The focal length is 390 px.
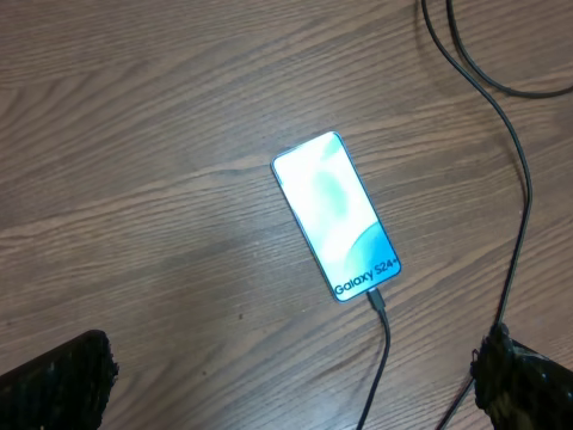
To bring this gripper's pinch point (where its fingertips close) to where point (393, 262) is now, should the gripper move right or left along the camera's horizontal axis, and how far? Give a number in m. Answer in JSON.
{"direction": "right", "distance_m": 0.104}

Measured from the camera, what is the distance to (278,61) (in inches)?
15.56

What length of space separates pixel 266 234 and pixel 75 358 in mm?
300

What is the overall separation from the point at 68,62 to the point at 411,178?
35.5cm

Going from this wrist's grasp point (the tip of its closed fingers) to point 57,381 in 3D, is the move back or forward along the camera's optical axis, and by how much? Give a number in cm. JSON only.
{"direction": "back", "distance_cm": 1.7}

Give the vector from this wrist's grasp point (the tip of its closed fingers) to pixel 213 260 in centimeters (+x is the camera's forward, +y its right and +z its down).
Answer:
(28.0, -7.3, 1.0)

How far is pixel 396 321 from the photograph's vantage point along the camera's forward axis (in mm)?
391

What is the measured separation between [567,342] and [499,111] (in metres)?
0.263

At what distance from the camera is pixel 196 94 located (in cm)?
38.4

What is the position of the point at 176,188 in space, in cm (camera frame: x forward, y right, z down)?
(37.6, -10.5, -2.6)

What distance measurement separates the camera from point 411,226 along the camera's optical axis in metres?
0.399

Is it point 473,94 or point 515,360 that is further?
point 473,94

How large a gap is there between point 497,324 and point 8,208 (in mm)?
492

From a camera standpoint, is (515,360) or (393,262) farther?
(393,262)

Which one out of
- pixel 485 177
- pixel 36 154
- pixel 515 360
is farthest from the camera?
pixel 485 177

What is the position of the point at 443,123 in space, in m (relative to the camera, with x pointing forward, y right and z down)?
(0.410, 0.169, -0.098)

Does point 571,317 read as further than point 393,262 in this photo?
Yes

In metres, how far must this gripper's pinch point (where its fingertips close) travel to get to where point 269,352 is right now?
0.298

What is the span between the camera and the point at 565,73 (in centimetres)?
43.1

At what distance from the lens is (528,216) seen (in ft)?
1.346

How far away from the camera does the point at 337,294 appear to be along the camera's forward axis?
0.379 metres

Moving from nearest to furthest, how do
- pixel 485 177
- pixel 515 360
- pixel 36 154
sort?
pixel 515 360, pixel 36 154, pixel 485 177

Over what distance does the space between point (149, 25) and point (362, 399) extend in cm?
42.5

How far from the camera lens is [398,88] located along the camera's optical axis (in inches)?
16.03

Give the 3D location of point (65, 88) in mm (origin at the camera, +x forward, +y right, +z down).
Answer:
(371, -208, -119)

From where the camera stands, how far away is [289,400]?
374 mm

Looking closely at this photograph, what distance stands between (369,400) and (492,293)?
172 mm
